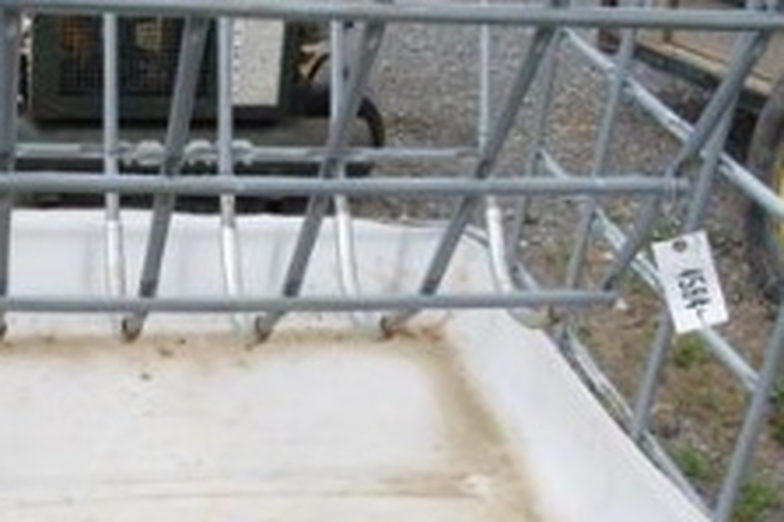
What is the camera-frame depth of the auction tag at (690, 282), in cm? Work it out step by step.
Edge pixels: (677, 236), (704, 331)
True span across the line of sight ≈ 14.0 cm
Span in pixels = √((704 − 677)² + (331 − 236)²) = 99 px
Focal length ≈ 1500 px
Depth = focal length × true span / span in pixels = 1500 × 14.0 / 99 = 212.1 cm
